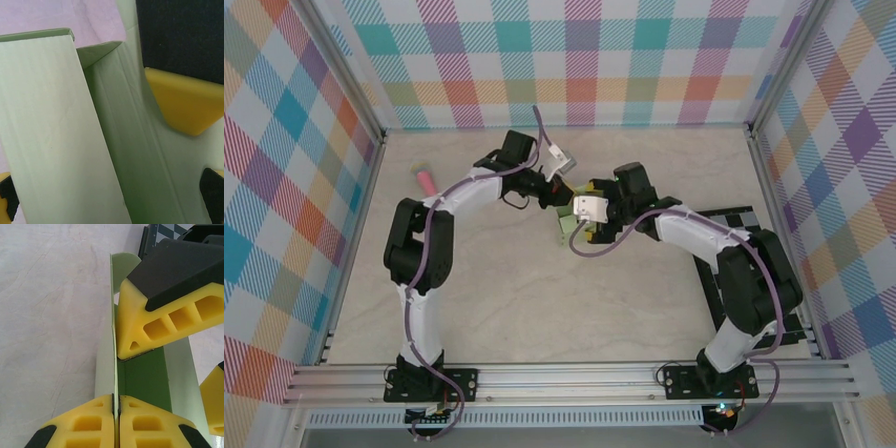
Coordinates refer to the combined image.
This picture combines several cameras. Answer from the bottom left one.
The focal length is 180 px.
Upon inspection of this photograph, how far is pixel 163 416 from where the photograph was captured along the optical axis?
68mm

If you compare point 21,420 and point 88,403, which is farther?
point 21,420

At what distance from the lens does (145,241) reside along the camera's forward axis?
35.9cm

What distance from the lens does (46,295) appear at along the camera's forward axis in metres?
0.259

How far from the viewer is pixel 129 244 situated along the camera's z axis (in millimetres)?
394

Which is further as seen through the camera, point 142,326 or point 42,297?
point 42,297

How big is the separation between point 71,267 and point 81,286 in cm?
4.2

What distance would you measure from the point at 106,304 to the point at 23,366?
149mm

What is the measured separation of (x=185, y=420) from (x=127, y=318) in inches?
1.86

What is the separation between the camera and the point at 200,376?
289mm

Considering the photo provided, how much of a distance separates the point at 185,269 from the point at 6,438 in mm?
202

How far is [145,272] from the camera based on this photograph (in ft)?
0.291

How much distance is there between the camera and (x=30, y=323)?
23.2 cm

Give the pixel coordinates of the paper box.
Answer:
(179, 378)

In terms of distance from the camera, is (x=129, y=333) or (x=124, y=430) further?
(x=129, y=333)

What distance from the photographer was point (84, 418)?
0.071 m

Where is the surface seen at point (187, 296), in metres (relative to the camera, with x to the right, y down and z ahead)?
(0.028, -0.015, 0.067)

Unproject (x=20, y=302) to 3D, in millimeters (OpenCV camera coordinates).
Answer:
(-119, -44, 241)
